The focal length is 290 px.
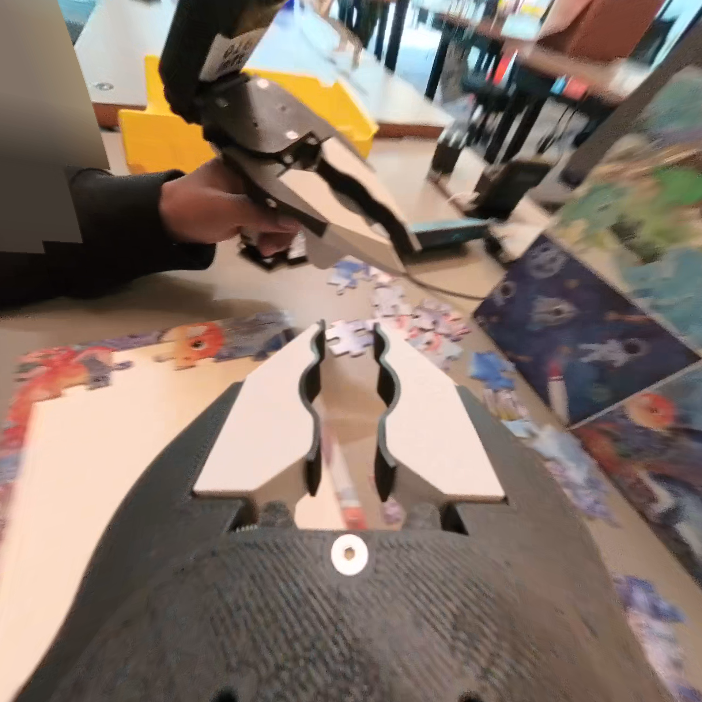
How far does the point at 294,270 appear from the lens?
348 millimetres

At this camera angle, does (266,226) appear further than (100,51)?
No

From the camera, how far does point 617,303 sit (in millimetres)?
230

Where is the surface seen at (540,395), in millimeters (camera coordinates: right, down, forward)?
(187, 43, 290)

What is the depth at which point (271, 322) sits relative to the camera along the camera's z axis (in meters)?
0.295

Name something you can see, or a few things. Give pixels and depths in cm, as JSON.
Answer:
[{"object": "yellow bin", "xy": [167, 140], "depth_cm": 32.4}, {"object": "board", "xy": [114, 437], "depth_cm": 21.1}]

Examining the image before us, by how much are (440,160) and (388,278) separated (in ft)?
1.158

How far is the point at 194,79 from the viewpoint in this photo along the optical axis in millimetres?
168

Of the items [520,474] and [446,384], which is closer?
[520,474]

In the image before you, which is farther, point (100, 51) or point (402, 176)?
point (100, 51)

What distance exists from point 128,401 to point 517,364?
1.162ft

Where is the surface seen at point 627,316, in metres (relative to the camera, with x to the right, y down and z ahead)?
(0.212, -0.027, 0.226)

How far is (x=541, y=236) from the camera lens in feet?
0.880

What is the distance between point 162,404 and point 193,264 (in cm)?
13.3

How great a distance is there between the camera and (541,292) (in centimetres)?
27.5

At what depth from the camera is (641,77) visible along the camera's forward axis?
1.505 m

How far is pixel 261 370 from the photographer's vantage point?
0.323 feet

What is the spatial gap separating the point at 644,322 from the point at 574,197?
113mm
